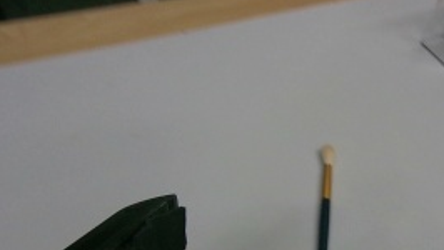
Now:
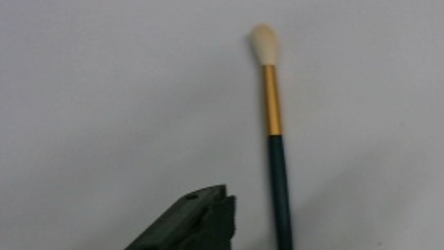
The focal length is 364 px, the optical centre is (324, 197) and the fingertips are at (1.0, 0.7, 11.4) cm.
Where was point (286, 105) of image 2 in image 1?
[334, 186]
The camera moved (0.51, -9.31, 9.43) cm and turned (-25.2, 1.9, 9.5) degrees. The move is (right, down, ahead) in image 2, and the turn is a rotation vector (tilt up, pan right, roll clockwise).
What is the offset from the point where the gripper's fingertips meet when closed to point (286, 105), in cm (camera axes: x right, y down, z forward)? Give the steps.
Match in image 1: (334, 186)
Lens distortion: small
Corrected for the turn = (334, 186) rotated by (25.2, -1.9, -9.5) degrees = (306, 12)
Parallax in y = 12 - 105 = -93 px
Pixels from centre = 12 - 197 = -185 px
Depth = (focal length * move down - pixels from centre * move ahead) / parallax = (364 * (-9.31) - (-185) * 9.43) / (-93) = (-3388.84 - (-1744.55)) / (-93) = -1644.29 / (-93) = 17.7 cm
Right of the camera = (x - centre x) * depth / focal length = (286 - 324) * 17.7 / 364 = -1.8 cm
Down from the camera = (y - centre y) * depth / focal length = (105 - 197) * 17.7 / 364 = -4.5 cm
Offset = (right, down, depth) - fingertips = (-1.8, -4.5, 17.7) - (1.0, 0.7, 11.4) = (-2.8, -5.2, 6.3) cm
Between the fingers? no
